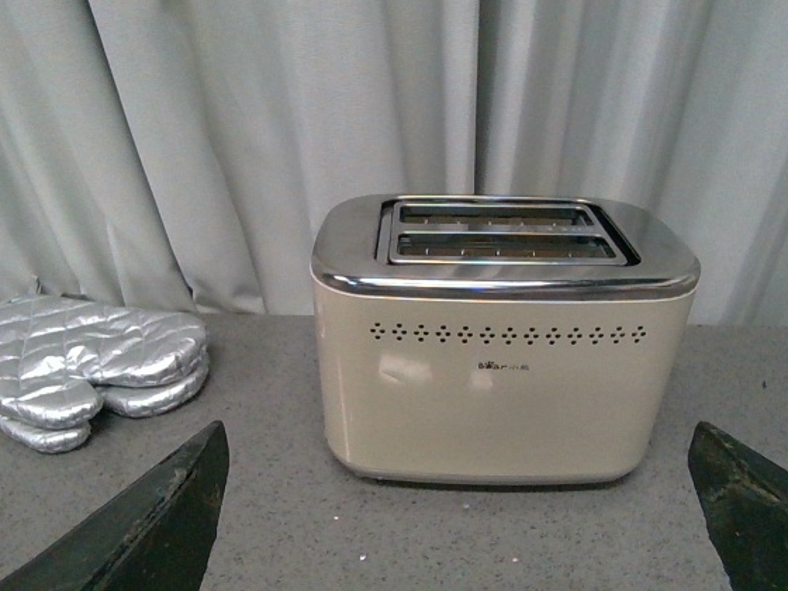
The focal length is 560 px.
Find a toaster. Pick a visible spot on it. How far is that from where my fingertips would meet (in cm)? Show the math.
Where the fingertips would meet: pixel (445, 436), depth ≈ 10.0 cm
Toaster: pixel (500, 375), depth ≈ 36.2 cm
Ahead = object depth - fingertip depth = 36.2 - 10.0 = 26.2 cm
Right of the fingertips ≈ 5.6 cm
Down from the fingertips ≈ 1.9 cm
Distance = √(ahead² + right² + down²) = √(26.2² + 5.6² + 1.9²) = 26.9 cm
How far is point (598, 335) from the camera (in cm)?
34.7
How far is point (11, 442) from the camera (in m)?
0.47
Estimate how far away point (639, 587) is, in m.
0.36
